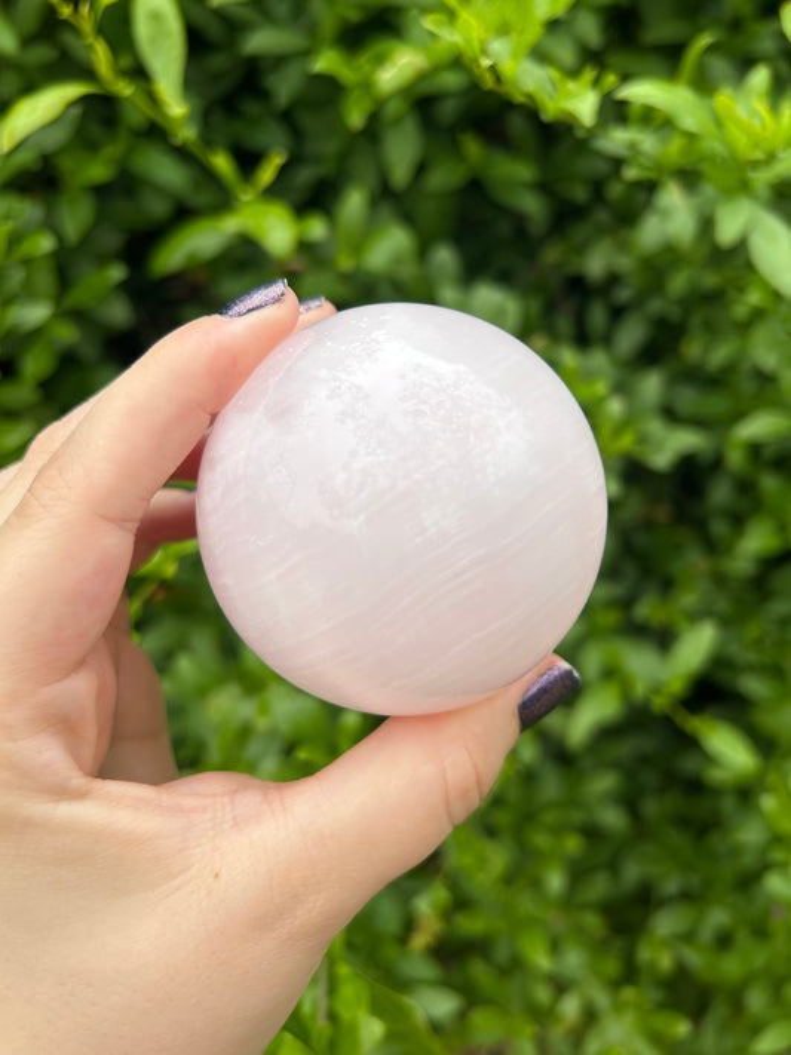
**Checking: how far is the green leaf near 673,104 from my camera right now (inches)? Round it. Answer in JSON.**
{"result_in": 18}

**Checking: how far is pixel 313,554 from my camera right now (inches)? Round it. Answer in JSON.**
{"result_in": 15}

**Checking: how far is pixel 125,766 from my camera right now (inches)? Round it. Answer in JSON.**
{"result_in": 19}

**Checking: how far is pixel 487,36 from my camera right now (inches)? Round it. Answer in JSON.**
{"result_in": 18}

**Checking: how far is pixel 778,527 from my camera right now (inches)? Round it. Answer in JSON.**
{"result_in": 22}

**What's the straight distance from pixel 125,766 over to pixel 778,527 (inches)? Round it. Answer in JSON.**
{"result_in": 10}

